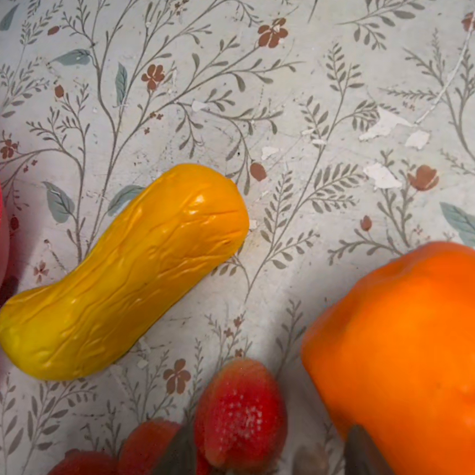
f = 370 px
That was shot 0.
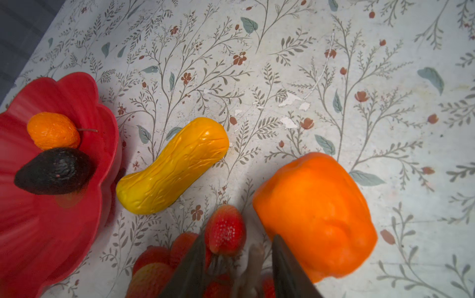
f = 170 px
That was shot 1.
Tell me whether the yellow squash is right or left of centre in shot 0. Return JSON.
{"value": "left"}
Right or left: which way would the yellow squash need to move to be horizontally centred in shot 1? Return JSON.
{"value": "right"}
